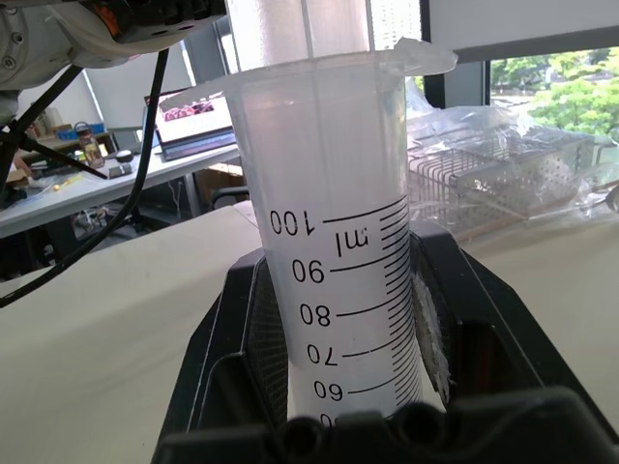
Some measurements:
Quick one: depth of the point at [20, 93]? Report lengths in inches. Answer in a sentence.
The camera sees the point at [20, 93] at a depth of 8.0 in.
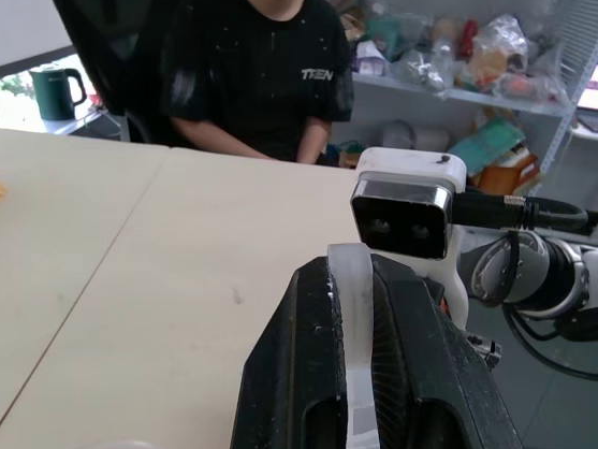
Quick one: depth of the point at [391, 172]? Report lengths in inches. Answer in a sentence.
The camera sees the point at [391, 172] at a depth of 6.8 in.
